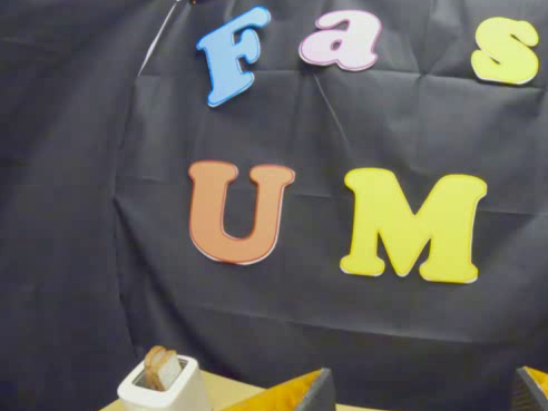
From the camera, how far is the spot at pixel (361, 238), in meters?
Roughly 0.842 m.
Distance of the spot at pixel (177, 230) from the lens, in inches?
Roughly 40.1 in.
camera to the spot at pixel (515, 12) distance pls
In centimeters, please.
Roughly 70.9 cm.
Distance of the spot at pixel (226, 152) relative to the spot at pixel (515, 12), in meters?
Roughly 0.925 m.
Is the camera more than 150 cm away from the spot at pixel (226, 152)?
No.
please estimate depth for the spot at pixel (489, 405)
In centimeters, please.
Roughly 69.1 cm.
